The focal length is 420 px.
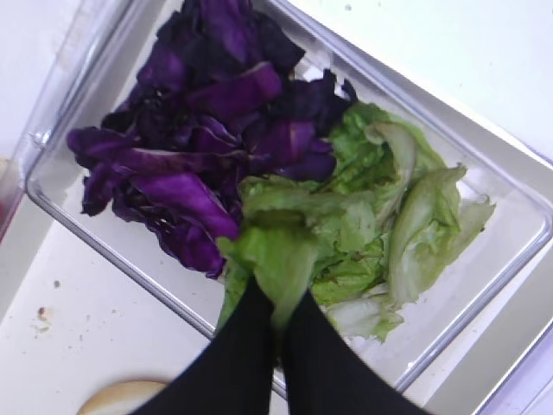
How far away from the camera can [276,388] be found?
0.247 metres

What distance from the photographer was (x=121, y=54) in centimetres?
23.0

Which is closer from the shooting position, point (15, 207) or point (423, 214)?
point (423, 214)

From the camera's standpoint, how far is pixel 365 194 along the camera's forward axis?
0.190 meters

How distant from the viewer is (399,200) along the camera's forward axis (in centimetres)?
19.7

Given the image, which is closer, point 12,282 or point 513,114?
point 513,114

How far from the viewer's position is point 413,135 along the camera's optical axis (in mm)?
183

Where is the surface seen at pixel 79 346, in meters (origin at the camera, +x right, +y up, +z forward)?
(-0.120, -0.092, 0.258)

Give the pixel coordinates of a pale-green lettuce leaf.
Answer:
[280,251]

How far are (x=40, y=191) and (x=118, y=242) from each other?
52 millimetres

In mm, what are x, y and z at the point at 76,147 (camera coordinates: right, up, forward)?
(-91, 21, 191)

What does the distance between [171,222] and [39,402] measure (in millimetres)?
157

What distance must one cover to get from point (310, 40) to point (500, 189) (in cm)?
12.2

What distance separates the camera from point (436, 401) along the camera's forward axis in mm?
234

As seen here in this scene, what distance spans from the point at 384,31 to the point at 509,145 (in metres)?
0.081

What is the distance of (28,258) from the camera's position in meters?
0.252

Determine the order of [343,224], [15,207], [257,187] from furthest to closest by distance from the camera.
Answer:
[15,207] → [257,187] → [343,224]

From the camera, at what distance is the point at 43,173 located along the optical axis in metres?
0.240
